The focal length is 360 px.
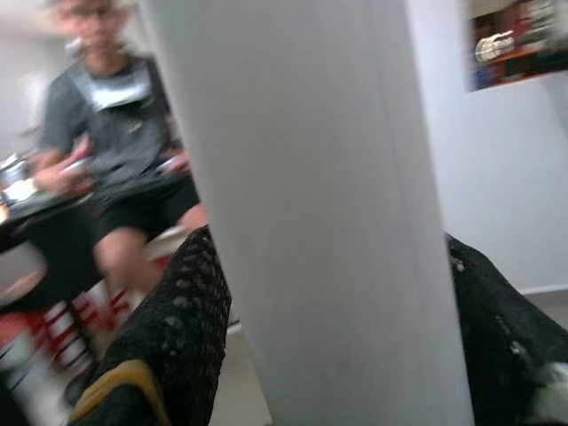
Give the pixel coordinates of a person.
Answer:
(115,134)

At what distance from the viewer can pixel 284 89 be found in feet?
0.168

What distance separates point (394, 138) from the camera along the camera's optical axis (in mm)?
56

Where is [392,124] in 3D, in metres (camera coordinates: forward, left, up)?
(0.056, -0.016, 0.013)

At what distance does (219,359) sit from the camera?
68 mm

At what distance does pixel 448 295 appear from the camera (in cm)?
6.0

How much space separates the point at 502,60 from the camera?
0.969m

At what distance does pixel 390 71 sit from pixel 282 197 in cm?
2.6

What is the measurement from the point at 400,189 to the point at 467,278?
2.2 cm

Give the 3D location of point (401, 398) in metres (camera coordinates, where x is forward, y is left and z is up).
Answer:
(0.057, -0.018, -0.031)

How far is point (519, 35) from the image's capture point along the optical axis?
3.093 feet

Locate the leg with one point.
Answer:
(311, 214)

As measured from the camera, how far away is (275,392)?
0.062 metres

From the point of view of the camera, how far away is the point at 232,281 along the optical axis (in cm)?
6.0

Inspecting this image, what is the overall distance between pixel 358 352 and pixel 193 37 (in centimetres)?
5.4
